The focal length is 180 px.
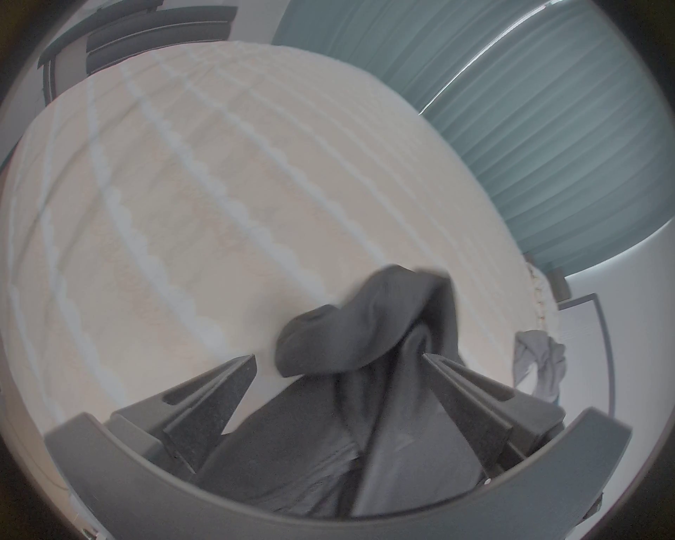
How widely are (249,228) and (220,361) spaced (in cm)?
9.5

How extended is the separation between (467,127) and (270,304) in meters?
1.490

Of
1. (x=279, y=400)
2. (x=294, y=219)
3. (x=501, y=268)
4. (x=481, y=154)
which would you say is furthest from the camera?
(x=481, y=154)

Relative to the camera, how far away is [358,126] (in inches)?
10.99

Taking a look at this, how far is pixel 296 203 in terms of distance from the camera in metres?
0.157

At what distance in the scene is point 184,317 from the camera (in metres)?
0.090

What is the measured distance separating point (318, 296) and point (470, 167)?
1.466m

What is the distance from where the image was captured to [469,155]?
94.1 cm

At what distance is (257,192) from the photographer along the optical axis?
0.142 m

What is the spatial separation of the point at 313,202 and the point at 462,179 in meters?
0.669

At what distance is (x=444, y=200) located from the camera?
337 millimetres

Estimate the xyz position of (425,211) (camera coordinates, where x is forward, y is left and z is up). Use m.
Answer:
(0.270, -0.143, 0.094)

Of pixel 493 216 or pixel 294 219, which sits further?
pixel 493 216

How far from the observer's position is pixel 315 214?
162 mm

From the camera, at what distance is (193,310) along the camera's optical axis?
0.094 metres

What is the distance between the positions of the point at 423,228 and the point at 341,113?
0.257m

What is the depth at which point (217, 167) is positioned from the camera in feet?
0.430

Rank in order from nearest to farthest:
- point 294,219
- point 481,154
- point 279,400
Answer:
point 279,400, point 294,219, point 481,154

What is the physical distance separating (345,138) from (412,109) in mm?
894

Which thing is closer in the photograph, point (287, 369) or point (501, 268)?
point (287, 369)

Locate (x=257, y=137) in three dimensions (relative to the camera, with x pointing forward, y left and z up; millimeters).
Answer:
(162, 87, 145)

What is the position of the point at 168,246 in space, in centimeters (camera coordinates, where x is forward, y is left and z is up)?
(9.7, 11.5, 1.6)

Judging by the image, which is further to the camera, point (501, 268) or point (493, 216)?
point (493, 216)
